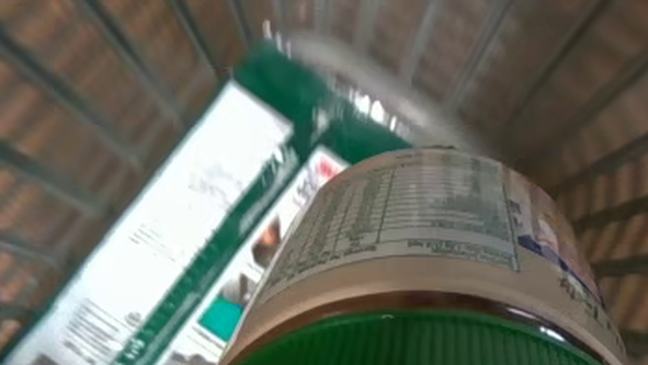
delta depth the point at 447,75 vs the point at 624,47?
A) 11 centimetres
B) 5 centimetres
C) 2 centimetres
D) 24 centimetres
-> A) 11 centimetres
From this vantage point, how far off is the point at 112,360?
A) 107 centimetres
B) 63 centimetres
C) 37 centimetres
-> C) 37 centimetres
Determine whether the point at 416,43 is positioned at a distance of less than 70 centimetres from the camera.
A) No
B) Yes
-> B) Yes
